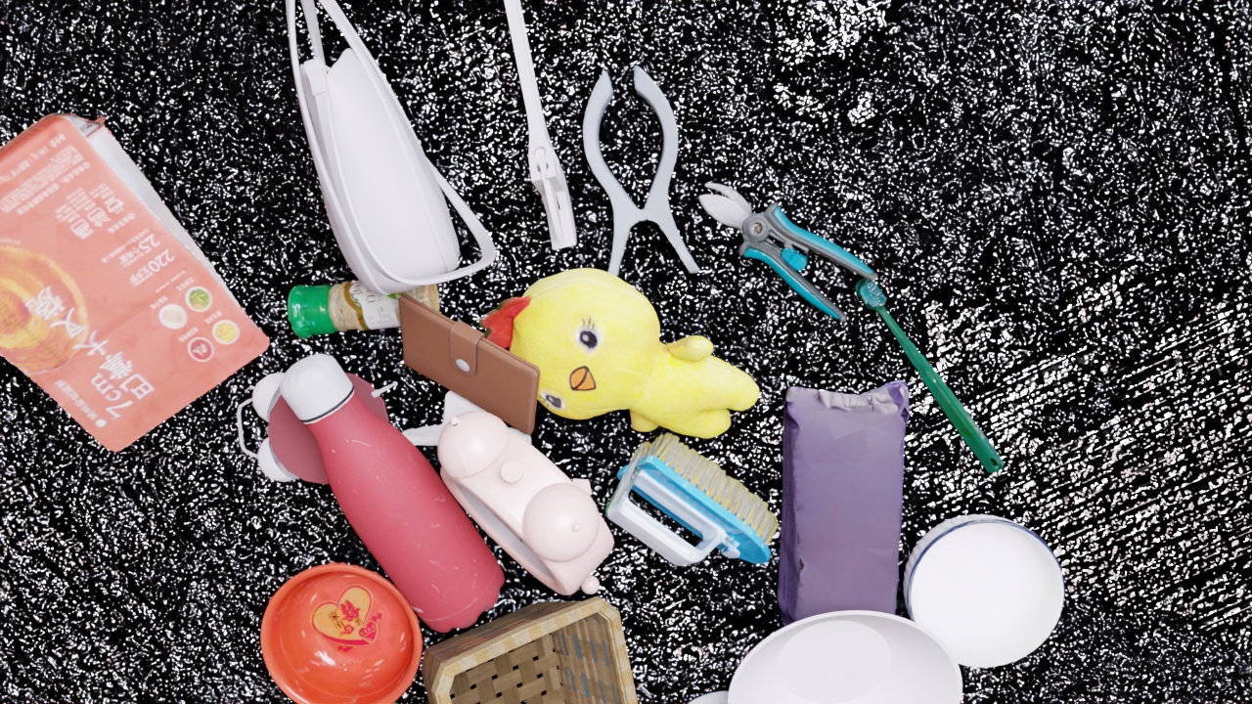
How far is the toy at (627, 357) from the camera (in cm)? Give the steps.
Edges: (514, 297), (714, 437)
Actual span ≈ 18.3 cm
Span in pixels = √((714 - 514)² + (437 - 297)²) = 244 px
Focal length ≈ 900 px
Distance from the camera = focal length × actual span / span in pixels = 900 × 18.3 / 244 = 67.5 cm
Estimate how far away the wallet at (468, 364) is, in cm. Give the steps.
Edges: (400, 323), (537, 402)
Actual span ≈ 11.9 cm
Span in pixels = √((537 - 400)² + (402 - 323)²) = 158 px
Distance from the camera = focal length × actual span / span in pixels = 900 × 11.9 / 158 = 67.8 cm
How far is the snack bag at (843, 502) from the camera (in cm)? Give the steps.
Edges: (846, 393), (840, 611)
Actual span ≈ 17.1 cm
Span in pixels = √((846 - 840)² + (611 - 393)²) = 218 px
Distance from the camera = focal length × actual span / span in pixels = 900 × 17.1 / 218 = 70.6 cm
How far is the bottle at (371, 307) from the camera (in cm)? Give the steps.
Edges: (287, 313), (438, 297)
Actual span ≈ 11.8 cm
Span in pixels = √((438 - 287)² + (313 - 297)²) = 152 px
Distance from the camera = focal length × actual span / span in pixels = 900 × 11.8 / 152 = 69.9 cm
